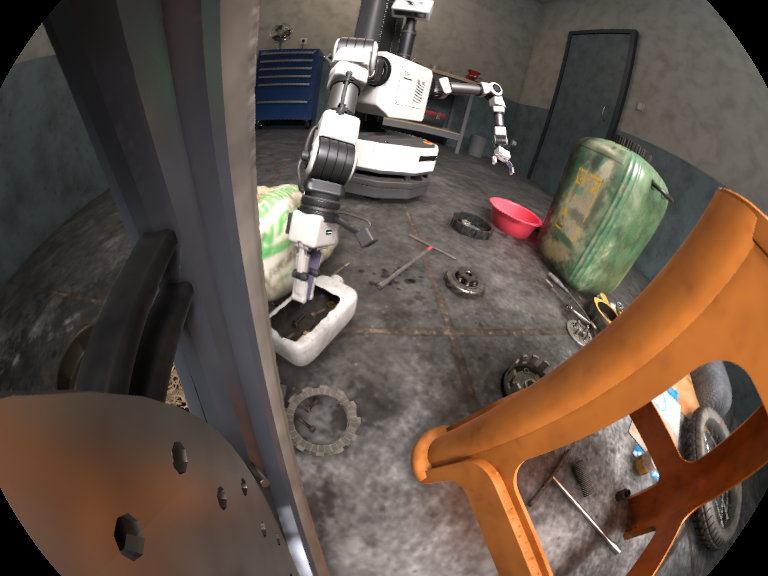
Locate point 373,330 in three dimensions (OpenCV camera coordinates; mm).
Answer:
(-21, 86, 524)

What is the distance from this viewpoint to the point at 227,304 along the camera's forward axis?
157 mm

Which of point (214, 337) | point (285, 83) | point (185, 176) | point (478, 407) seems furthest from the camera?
point (285, 83)

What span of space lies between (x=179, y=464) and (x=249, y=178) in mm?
157

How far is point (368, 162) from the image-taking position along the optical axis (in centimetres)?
88.6

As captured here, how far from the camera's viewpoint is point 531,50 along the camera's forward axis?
6.906 ft

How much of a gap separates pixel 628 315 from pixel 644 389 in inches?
2.04

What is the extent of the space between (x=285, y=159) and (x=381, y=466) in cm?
162.2

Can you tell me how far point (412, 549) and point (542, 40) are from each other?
4.478m

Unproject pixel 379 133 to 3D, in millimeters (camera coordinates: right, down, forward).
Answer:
(-21, -711, 1058)

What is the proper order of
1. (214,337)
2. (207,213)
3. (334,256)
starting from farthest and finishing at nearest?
(334,256)
(214,337)
(207,213)

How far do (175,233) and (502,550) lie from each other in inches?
14.79

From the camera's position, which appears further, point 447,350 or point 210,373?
point 447,350

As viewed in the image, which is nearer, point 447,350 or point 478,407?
point 478,407

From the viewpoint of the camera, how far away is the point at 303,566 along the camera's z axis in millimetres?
137

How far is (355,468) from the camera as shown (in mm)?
314

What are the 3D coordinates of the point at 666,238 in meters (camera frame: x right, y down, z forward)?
(2.037, -0.357, 1.056)

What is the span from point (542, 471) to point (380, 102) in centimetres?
116.6

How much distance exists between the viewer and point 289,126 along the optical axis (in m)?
2.673

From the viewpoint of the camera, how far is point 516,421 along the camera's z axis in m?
0.192

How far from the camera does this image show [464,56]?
2278 millimetres

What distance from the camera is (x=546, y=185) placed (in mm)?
2373

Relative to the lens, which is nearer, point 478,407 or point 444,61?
point 478,407
